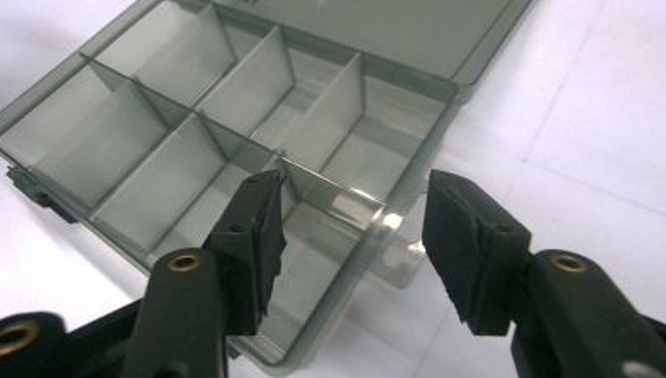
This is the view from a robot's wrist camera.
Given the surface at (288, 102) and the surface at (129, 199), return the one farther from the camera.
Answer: surface at (288, 102)
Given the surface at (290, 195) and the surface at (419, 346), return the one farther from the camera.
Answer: surface at (290, 195)
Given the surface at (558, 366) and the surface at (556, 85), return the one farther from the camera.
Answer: surface at (556, 85)
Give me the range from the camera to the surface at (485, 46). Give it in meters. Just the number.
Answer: 0.217
